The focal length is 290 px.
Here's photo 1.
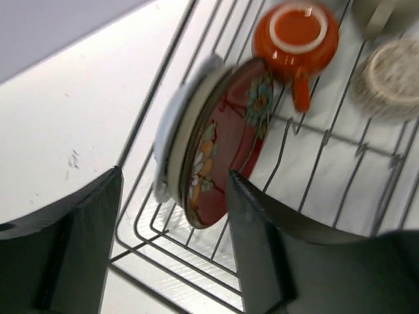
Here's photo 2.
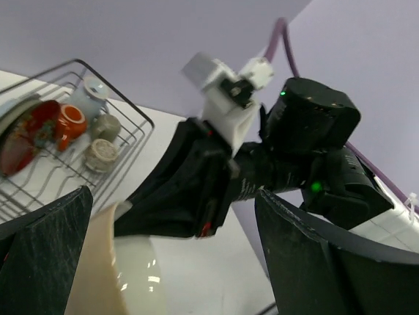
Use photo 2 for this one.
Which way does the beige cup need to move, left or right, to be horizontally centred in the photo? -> right
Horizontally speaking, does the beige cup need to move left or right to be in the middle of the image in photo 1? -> left
